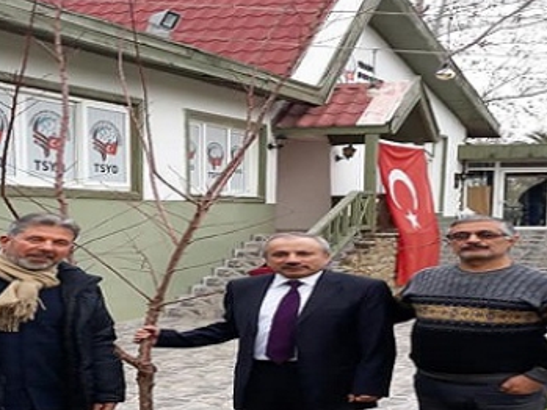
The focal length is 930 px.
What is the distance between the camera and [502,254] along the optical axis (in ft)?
12.5

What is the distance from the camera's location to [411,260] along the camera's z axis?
610 inches

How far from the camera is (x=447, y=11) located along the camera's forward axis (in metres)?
27.8

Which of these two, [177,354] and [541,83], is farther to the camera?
[541,83]

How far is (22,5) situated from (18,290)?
6.44m

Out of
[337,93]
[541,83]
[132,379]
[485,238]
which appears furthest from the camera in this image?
[541,83]

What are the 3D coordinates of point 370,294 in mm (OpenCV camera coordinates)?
(410, 382, 3922)

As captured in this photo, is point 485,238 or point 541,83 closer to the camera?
point 485,238

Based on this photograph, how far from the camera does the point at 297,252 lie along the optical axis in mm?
3966

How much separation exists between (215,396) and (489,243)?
13.8 feet

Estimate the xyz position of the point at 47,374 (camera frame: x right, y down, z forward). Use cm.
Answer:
(-85, 64, 343)

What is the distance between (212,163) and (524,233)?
1325 cm

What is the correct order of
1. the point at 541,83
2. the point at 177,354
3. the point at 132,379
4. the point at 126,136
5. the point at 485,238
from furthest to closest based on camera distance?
1. the point at 541,83
2. the point at 126,136
3. the point at 177,354
4. the point at 132,379
5. the point at 485,238

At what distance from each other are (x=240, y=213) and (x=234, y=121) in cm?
141

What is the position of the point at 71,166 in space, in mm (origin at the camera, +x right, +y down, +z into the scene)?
(-2364, -447, 10793)

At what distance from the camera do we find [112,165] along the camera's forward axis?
11556mm

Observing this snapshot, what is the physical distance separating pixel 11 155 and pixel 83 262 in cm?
164

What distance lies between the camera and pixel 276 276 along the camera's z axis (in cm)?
409

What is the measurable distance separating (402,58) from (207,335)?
658 inches

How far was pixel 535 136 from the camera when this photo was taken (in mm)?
39296

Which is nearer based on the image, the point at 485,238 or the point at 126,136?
the point at 485,238

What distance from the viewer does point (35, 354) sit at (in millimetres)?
3401

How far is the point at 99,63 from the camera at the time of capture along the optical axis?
11.1 metres
